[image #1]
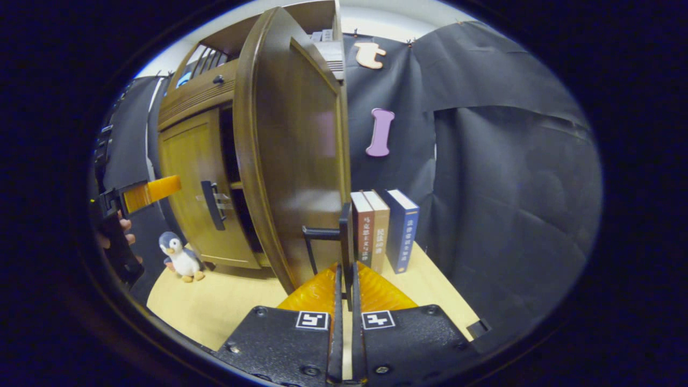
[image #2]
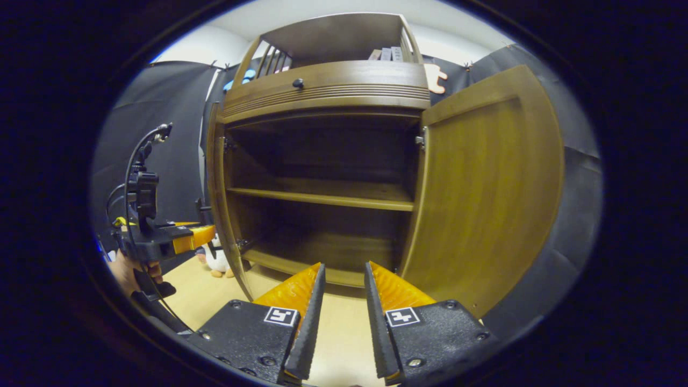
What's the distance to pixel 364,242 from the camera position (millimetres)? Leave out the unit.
717
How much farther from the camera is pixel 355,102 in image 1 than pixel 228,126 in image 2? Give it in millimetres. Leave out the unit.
480
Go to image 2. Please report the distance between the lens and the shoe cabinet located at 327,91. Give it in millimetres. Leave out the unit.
294
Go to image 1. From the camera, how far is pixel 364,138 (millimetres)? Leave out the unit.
941
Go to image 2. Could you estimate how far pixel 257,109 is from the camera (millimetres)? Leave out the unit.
328
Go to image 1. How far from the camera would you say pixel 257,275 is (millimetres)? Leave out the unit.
520
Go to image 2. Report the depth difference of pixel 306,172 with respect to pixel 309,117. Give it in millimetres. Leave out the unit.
322
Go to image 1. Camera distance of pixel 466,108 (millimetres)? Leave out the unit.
496
